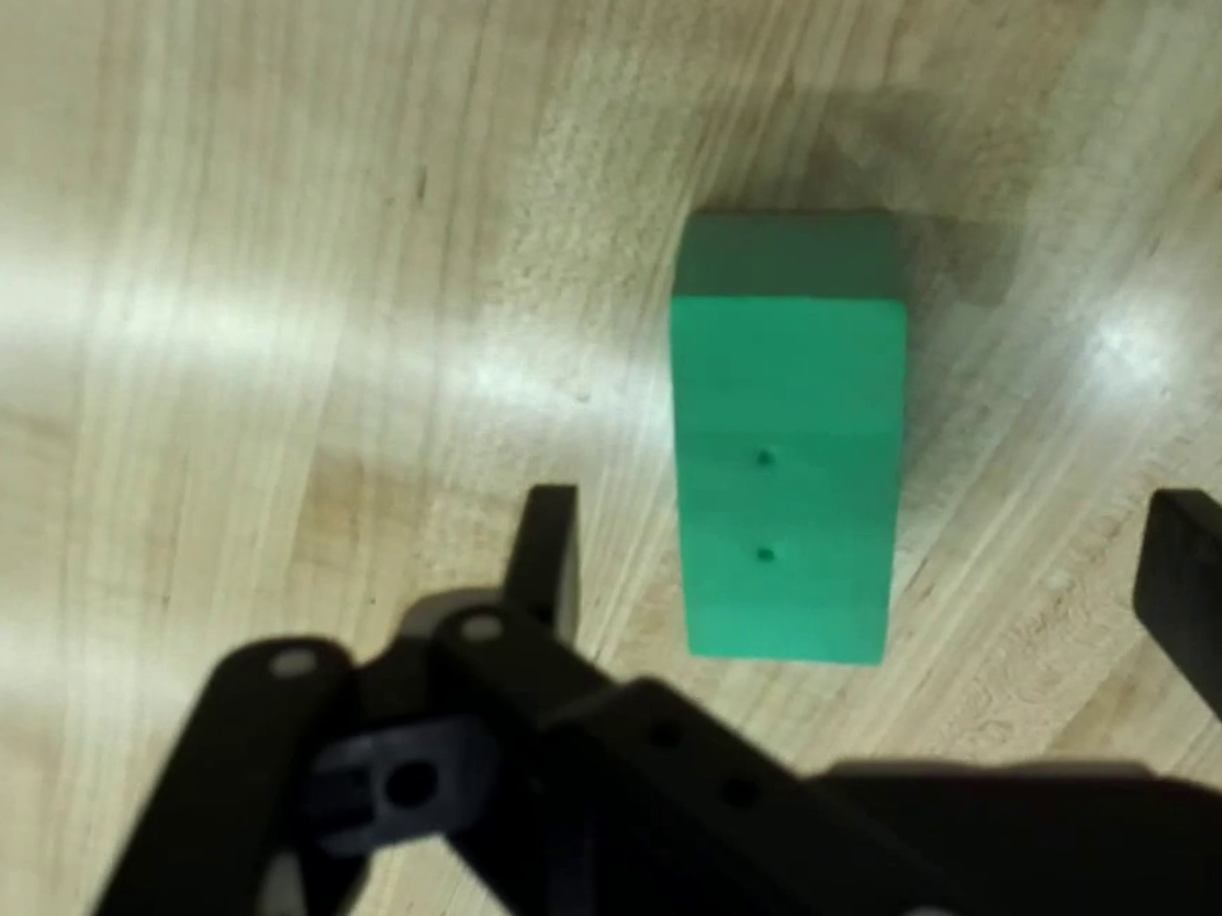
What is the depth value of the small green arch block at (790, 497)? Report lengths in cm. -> 17.7 cm, roughly.
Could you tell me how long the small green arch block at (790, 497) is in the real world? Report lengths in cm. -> close to 8.2 cm
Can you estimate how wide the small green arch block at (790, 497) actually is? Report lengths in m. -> Around 0.037 m, I'd say.
